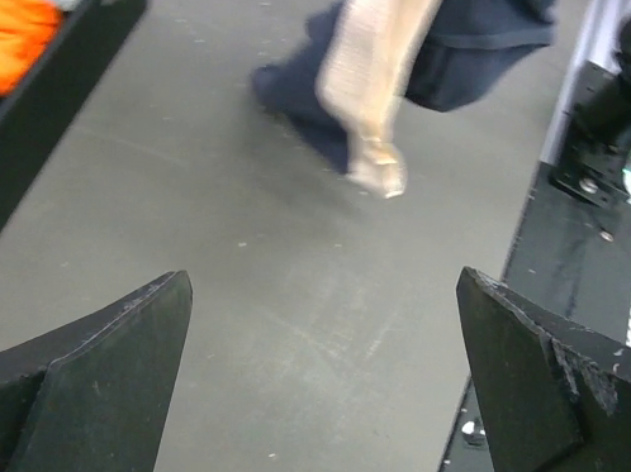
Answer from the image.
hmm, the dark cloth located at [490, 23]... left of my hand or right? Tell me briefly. Easy: right.
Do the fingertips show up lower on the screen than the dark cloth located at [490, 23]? Yes.
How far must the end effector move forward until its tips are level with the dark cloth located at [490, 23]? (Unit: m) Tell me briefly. 0.164 m forward.
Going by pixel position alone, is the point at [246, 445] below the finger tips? Yes.
